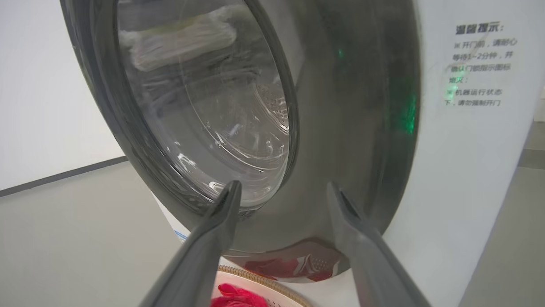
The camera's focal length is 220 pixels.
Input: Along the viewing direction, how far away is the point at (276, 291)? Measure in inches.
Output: roughly 14.1 in
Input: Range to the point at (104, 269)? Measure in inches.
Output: roughly 24.8 in
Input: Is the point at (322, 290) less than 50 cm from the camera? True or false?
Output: true
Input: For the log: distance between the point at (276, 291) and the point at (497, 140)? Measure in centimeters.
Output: roughly 35.7 cm
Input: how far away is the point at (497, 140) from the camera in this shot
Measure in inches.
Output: roughly 4.7 in
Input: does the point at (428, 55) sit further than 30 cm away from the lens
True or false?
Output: false
